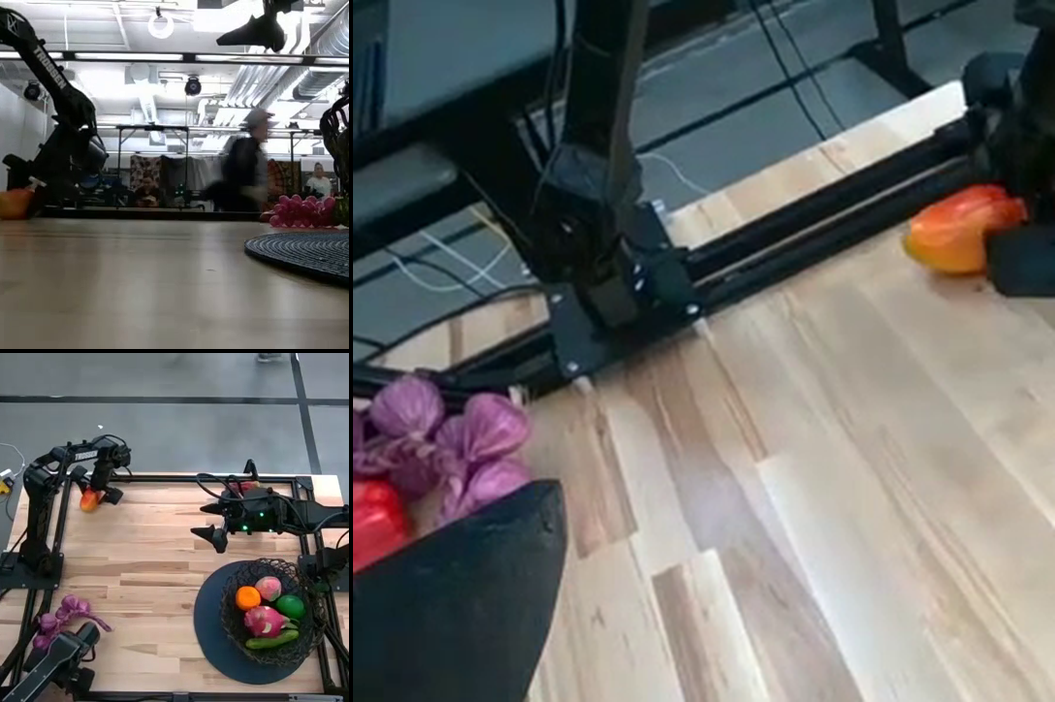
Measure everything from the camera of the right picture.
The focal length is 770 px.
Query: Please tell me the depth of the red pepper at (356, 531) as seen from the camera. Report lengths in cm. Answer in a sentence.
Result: It's about 53.3 cm away.
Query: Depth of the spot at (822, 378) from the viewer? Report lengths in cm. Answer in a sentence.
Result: Its depth is about 54.4 cm.
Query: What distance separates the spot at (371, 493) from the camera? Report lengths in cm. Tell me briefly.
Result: Looks like 56.0 cm.
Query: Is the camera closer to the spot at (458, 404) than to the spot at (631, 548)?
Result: No.
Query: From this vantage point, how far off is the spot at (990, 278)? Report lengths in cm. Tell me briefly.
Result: Estimated at 53.4 cm.
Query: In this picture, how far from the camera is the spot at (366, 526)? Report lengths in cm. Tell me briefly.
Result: Approximately 53.7 cm.
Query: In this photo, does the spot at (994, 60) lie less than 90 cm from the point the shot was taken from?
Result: Yes.
